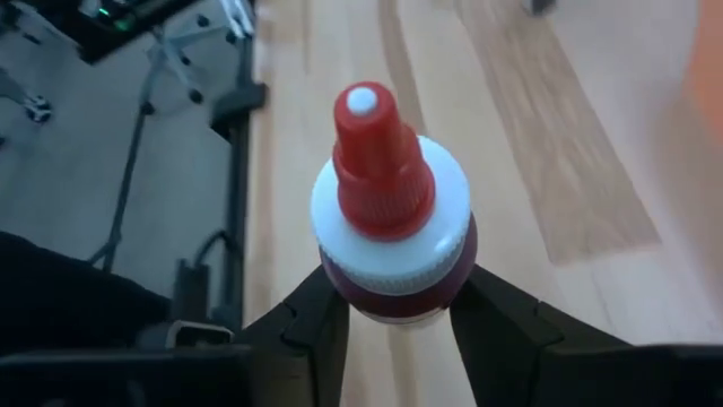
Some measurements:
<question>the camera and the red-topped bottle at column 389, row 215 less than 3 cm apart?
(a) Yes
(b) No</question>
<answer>b</answer>
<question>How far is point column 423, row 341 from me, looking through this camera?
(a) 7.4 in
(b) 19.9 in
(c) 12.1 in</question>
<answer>a</answer>
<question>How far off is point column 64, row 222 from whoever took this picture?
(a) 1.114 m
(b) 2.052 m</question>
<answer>b</answer>
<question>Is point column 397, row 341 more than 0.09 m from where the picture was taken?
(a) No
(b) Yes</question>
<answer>b</answer>
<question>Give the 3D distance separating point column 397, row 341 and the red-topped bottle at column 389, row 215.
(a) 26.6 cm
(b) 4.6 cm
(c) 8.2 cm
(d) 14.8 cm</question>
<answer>d</answer>
